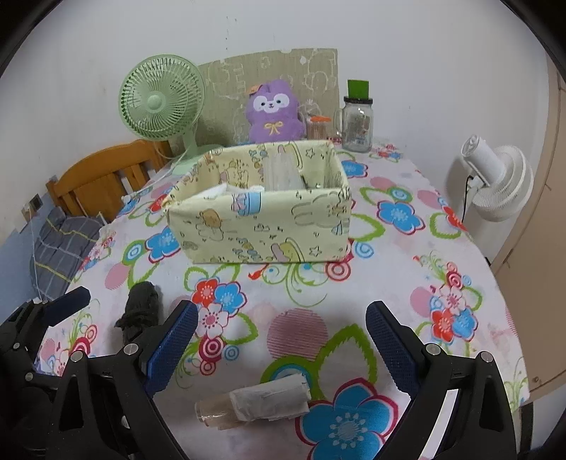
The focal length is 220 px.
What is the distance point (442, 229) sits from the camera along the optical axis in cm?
26.9

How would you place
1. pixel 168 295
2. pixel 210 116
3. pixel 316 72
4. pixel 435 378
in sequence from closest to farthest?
pixel 435 378
pixel 168 295
pixel 316 72
pixel 210 116

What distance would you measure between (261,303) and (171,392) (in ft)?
0.451

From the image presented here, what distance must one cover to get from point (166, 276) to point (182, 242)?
0.065 metres

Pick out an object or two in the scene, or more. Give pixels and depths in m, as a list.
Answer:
- wrapped roll (254,401): 0.137 m
- fabric box (261,226): 0.213 m

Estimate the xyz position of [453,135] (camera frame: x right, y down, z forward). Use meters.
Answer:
(0.600, -0.372, 0.512)

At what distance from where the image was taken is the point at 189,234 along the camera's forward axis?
225 millimetres

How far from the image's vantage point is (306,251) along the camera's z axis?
0.236 metres

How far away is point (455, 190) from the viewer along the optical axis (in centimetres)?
65.3

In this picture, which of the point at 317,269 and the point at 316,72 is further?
the point at 316,72

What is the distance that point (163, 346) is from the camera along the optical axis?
0.233 ft

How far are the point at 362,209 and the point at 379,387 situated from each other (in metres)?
0.253

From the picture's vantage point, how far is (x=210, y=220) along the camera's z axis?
208mm

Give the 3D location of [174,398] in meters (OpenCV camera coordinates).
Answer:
(-0.103, 0.150, 0.150)

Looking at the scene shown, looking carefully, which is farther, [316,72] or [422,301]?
[316,72]

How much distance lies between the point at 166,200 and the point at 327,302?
0.671 ft

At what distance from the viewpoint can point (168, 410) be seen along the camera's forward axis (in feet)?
0.459

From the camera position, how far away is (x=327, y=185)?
0.952 feet
